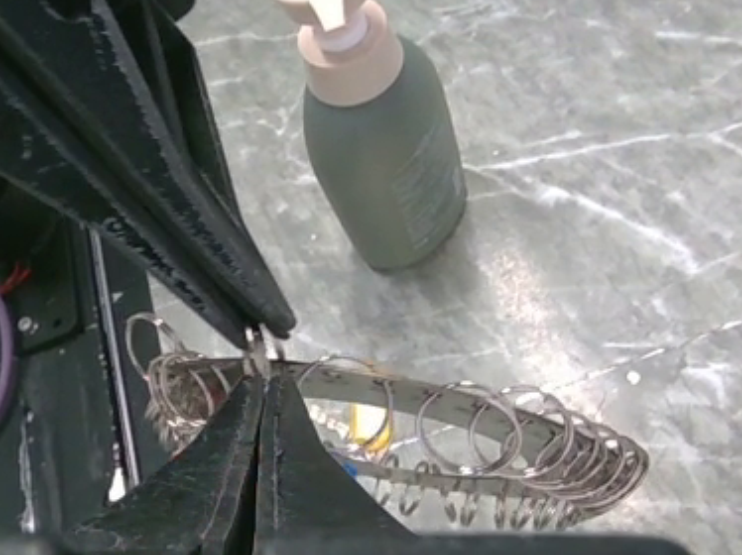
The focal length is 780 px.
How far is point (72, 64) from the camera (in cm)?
13.4
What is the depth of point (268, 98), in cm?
57.2
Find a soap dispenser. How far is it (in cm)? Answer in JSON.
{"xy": [381, 141], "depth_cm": 37.4}
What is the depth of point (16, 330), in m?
0.541
